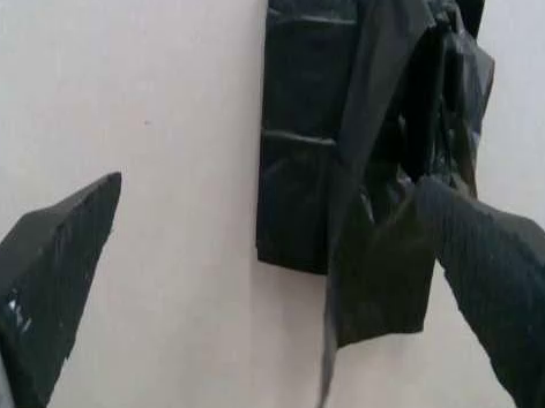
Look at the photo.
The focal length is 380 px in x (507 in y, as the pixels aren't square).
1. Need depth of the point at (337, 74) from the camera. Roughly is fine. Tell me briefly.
Close to 48 cm.
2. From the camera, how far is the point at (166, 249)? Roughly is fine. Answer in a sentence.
It's roughly 55 cm from the lens.
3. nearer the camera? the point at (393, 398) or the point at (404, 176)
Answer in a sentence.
The point at (404, 176) is closer to the camera.
